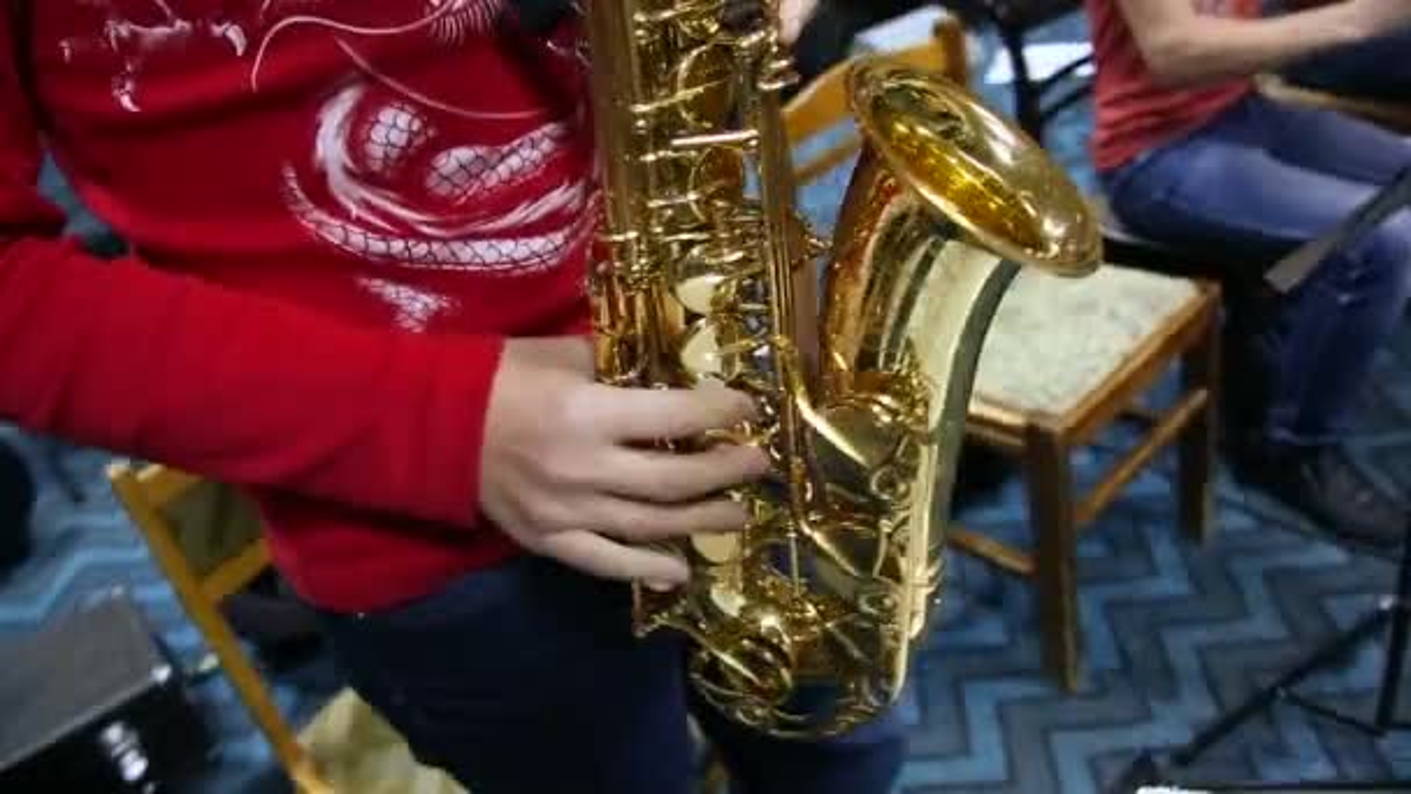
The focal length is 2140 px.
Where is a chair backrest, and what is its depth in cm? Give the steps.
Pixel: (834, 96)
Endpoints: (792, 142), (964, 31)
Size in pixels = √((964 - 792)² + (142 - 31)²) = 205 px
Real size ≈ 26.7 cm
Depth = focal length × real size / size in pixels = 2140 × 26.7 / 205 = 278.7 cm
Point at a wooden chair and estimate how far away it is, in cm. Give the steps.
Pixel: (1089, 398)
Endpoints: (908, 54), (1075, 686)
Size in pixels = √((1075 - 908)² + (686 - 54)²) = 654 px
Real size ≈ 87.0 cm
Depth = focal length × real size / size in pixels = 2140 × 87.0 / 654 = 284.7 cm
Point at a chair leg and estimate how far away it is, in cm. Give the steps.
Pixel: (1054, 551)
Endpoints: (1045, 428), (1068, 690)
Size in pixels = √((1068 - 1045)² + (690 - 428)²) = 263 px
Real size ≈ 35.2 cm
Depth = focal length × real size / size in pixels = 2140 × 35.2 / 263 = 286.4 cm
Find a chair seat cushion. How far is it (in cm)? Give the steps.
Pixel: (1071, 335)
Endpoints: (975, 386), (1187, 279)
Size in pixels = √((1187 - 975)² + (386 - 279)²) = 237 px
Real size ≈ 31.4 cm
Depth = focal length × real size / size in pixels = 2140 × 31.4 / 237 = 283.5 cm
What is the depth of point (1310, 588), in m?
3.080
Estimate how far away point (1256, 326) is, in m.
3.219
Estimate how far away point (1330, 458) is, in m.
3.186
